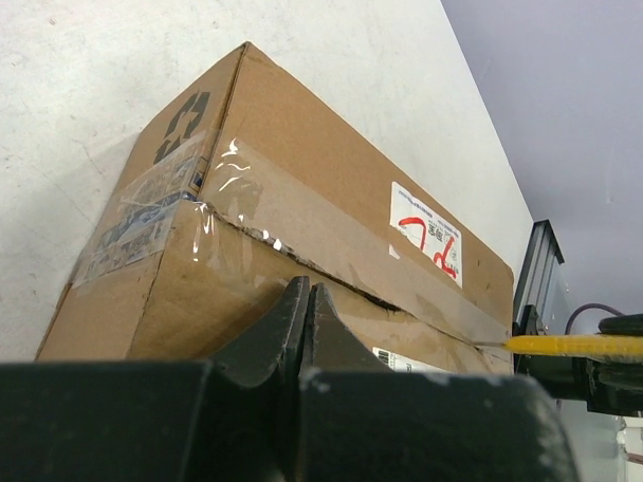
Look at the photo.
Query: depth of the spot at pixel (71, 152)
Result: 186mm
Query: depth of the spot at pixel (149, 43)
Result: 224mm
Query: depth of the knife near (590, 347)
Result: 202mm
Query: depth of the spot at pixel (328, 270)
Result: 161mm
